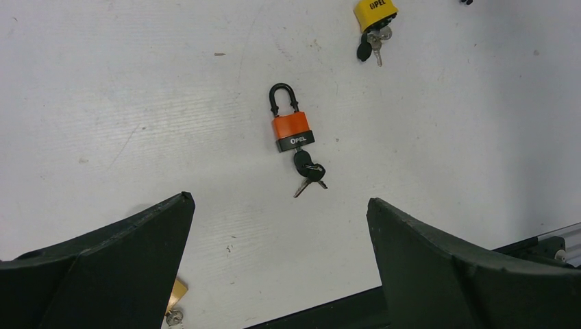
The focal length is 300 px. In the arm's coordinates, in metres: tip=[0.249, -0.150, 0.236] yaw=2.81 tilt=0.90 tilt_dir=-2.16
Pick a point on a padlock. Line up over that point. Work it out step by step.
Padlock: at (293, 133)
Where the gripper would land: (230, 177)
Gap right in the image ≈ 0.073 m
Gap up in the image ≈ 0.054 m
Image right, in the arm's axes = (cos(yaw), sin(yaw)) = (cos(2.81), sin(2.81)) = (-0.946, 0.326)
Image up, in the arm's axes = (-sin(yaw), cos(yaw)) = (-0.326, -0.946)
Move = gap right · image right + gap up · image up = 0.073 · (-0.946, 0.326) + 0.054 · (-0.326, -0.946) = (-0.087, -0.027) m
Target = tip + move = (0.249, -0.150) + (-0.087, -0.027) = (0.162, -0.177) m
Length of the move = √((-0.087)² + (-0.027)²) = 0.091 m
Lined up before the move (within 0.02 m)? 0.091 ≥ 0.02, so no
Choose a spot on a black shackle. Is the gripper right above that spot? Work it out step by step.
Black shackle: at (281, 86)
Where the gripper would land: (230, 177)
Gap right in the image ≈ 0.062 m
Gap up in the image ≈ 0.114 m
Image right, in the arm's axes = (cos(yaw), sin(yaw)) = (cos(2.81), sin(2.81)) = (-0.946, 0.326)
Image up, in the arm's axes = (-sin(yaw), cos(yaw)) = (-0.326, -0.946)
Move = gap right · image right + gap up · image up = 0.062 · (-0.946, 0.326) + 0.114 · (-0.326, -0.946) = (-0.096, -0.088) m
Target = tip + move = (0.249, -0.150) + (-0.096, -0.088) = (0.153, -0.238) m
Length of the move = √((-0.096)² + (-0.088)²) = 0.130 m
Lined up (within 0.02 m)? 0.130 ≥ 0.02, so no
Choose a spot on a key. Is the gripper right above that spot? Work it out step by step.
Key: at (374, 39)
Where the gripper would land: (230, 177)
Gap right in the image ≈ 0.194 m
Gap up in the image ≈ 0.187 m
Image right, in the arm's axes = (cos(yaw), sin(yaw)) = (cos(2.81), sin(2.81)) = (-0.946, 0.326)
Image up, in the arm's axes = (-sin(yaw), cos(yaw)) = (-0.326, -0.946)
Move = gap right · image right + gap up · image up = 0.194 · (-0.946, 0.326) + 0.187 · (-0.326, -0.946) = (-0.244, -0.114) m
Target = tip + move = (0.249, -0.150) + (-0.244, -0.114) = (0.005, -0.264) m
Length of the move = √((-0.244)² + (-0.114)²) = 0.269 m
Lined up (within 0.02 m)? 0.269 ≥ 0.02, so no
